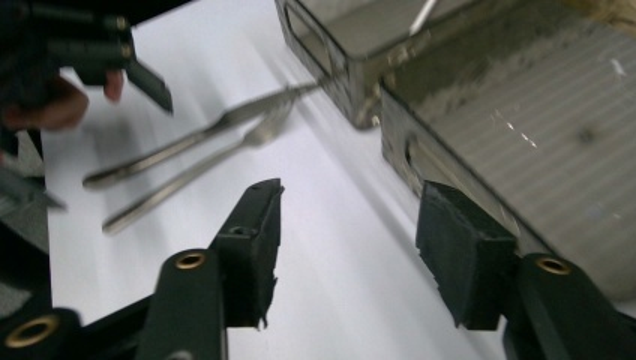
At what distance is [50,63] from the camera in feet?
0.694

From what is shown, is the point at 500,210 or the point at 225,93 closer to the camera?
the point at 500,210

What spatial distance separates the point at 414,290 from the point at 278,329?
88 mm

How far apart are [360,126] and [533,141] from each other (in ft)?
0.418

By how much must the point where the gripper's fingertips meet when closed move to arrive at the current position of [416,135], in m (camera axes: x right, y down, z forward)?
(0.046, -0.031, 0.069)

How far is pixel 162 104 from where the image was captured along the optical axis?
0.777ft

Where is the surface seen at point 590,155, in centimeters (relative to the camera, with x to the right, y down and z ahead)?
(19.1, -1.7, 22.7)

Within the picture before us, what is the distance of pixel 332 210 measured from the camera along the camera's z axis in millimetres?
238

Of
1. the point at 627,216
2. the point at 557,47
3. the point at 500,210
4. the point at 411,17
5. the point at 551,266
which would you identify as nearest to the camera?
the point at 551,266

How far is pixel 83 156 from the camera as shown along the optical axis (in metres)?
0.309

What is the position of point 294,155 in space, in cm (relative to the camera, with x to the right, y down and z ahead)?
(-1.9, -2.0, 26.9)

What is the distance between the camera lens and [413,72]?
0.228 metres

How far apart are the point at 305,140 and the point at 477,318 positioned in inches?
8.55

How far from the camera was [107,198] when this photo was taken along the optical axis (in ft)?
0.916

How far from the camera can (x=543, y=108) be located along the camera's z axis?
0.252 meters

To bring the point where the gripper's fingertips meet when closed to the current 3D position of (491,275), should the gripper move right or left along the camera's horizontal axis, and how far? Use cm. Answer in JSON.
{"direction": "right", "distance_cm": 2.9}

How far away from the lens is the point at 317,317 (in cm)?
20.2

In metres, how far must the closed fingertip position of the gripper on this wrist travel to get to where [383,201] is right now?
0.128

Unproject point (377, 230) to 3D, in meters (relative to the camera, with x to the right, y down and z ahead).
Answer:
(0.041, 0.035, 0.224)

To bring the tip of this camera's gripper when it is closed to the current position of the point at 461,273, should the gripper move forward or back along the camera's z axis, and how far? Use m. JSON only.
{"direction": "back", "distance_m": 0.037}

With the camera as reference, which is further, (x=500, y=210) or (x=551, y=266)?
(x=500, y=210)

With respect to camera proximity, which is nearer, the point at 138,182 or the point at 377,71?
the point at 377,71

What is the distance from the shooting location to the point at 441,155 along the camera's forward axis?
6.56 inches

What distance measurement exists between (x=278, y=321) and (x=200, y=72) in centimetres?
26.6

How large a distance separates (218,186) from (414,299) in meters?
0.170

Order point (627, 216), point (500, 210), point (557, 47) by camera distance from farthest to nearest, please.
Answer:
point (557, 47) > point (627, 216) > point (500, 210)

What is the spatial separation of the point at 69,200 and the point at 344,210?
0.797 feet
